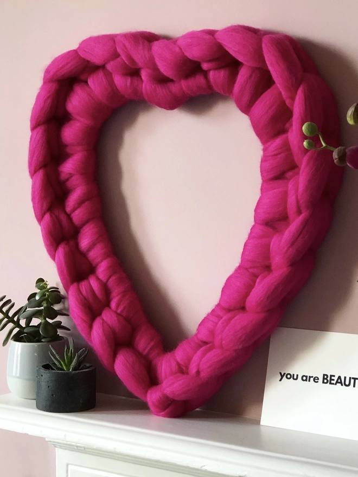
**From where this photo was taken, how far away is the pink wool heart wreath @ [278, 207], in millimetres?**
981 mm.

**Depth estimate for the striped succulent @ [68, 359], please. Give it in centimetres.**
106 cm.

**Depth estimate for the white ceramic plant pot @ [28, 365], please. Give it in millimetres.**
1094 mm.

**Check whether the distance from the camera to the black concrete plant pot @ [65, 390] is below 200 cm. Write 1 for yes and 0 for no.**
1

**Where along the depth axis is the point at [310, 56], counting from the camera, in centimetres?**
102 cm.

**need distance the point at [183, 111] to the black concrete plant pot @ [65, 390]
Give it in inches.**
17 in.

